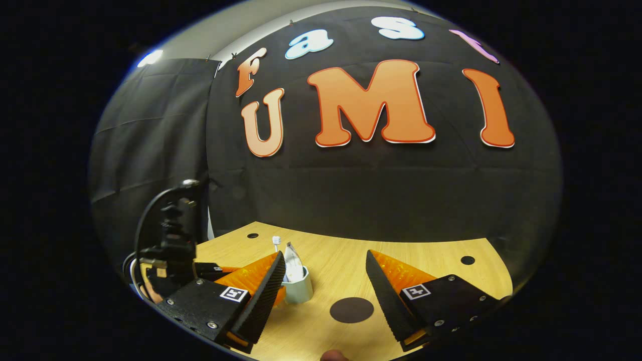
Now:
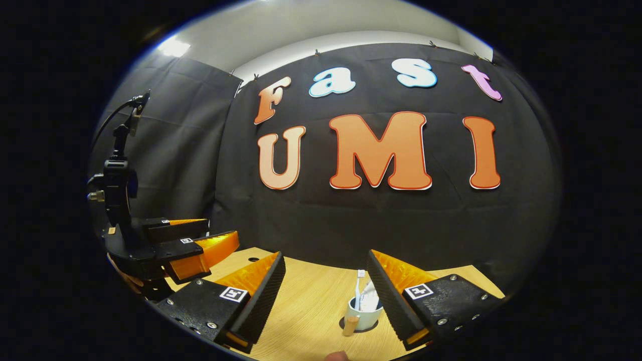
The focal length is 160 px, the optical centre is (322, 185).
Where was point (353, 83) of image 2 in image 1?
[330, 40]
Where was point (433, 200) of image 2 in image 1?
[438, 155]
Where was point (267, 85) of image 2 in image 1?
[244, 60]
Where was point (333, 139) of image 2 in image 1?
[314, 95]
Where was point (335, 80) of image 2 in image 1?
[311, 41]
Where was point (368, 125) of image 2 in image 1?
[351, 76]
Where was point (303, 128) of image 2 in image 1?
[281, 90]
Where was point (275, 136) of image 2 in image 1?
[256, 104]
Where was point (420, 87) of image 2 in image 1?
[406, 40]
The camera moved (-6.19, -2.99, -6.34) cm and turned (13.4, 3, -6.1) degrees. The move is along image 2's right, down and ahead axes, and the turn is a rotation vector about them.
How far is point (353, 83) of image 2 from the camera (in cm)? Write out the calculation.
Match in image 1: (330, 40)
Lens distortion: too large to triangulate
Depth ≈ 57.8 cm
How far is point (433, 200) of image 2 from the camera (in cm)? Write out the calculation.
Match in image 1: (438, 155)
Lens distortion: too large to triangulate
Depth ≈ 42.9 cm
